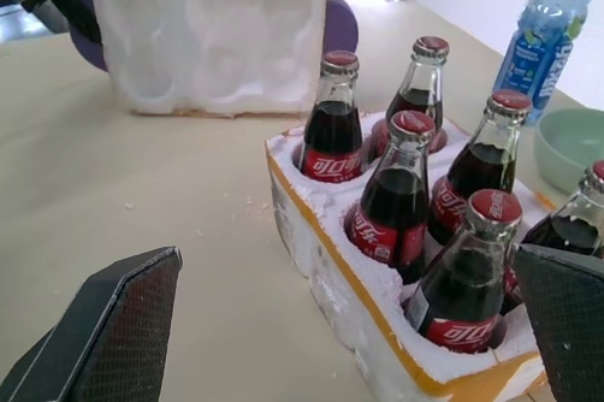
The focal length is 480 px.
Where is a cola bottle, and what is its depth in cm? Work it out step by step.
Location: (454, 307)
Edges: (436, 343), (518, 203)
Size in pixels = sqrt((518 - 436)^2 + (343 - 203)^2) = 162 px
Physical size ≈ 9.4 cm
Depth = focal length * physical size / size in pixels = 480 * 9.4 / 162 = 27.9 cm
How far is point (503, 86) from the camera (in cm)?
62.0
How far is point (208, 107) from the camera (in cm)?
60.2
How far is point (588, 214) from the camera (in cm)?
27.0
